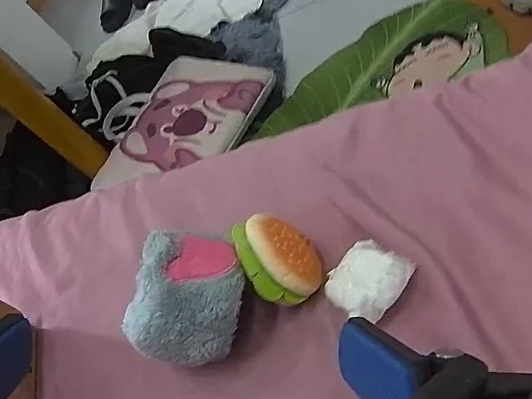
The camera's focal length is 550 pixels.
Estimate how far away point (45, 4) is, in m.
2.357
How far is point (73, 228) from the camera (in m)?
0.469
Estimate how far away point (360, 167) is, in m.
0.323
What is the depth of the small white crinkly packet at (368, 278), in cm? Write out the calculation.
Physical size ≈ 3.7 cm
Edge pixels: (345, 312), (388, 250)
Apparent size = sqrt((388 - 345)^2 + (312 - 250)^2) = 75 px
Depth = focal length * physical size / apparent size = 550 * 3.7 / 75 = 27.1 cm
